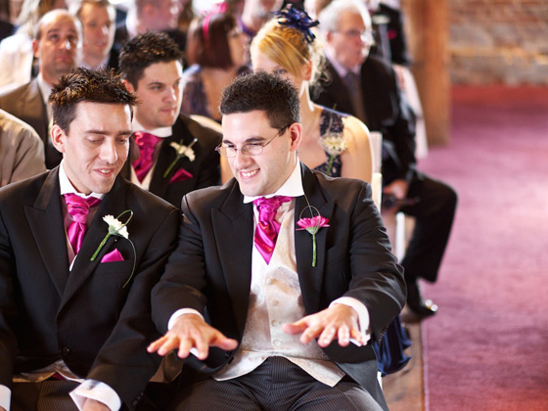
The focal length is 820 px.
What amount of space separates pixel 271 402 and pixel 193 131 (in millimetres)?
1536

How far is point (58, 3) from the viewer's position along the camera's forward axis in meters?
5.31

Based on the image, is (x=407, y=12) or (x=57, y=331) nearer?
(x=57, y=331)

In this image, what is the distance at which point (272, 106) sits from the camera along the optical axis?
2494 mm

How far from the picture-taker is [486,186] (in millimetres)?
7567

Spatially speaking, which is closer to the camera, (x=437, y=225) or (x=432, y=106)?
(x=437, y=225)

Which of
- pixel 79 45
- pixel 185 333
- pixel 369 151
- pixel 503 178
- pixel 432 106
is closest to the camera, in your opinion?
pixel 185 333

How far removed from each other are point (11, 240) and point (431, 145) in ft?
25.2

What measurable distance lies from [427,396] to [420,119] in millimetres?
3681

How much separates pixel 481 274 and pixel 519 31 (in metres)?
9.84

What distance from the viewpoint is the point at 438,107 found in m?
9.50

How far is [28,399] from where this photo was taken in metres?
2.44

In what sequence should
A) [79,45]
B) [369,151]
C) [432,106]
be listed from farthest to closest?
[432,106], [79,45], [369,151]

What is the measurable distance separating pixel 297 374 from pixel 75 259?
0.75 m

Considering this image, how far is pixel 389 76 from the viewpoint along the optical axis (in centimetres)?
472

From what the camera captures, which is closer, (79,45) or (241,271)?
(241,271)

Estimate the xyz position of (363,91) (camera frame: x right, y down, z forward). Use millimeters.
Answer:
(502, -639, 4595)

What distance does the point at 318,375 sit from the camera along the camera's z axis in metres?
2.45

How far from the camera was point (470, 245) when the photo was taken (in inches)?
233

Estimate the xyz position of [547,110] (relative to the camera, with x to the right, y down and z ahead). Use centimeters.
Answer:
(388, -135, 1164)

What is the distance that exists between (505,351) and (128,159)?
2.08 metres

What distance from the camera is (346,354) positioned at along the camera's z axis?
2.44 metres

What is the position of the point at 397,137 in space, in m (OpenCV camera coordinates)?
(0.73, -0.40, 4.81)
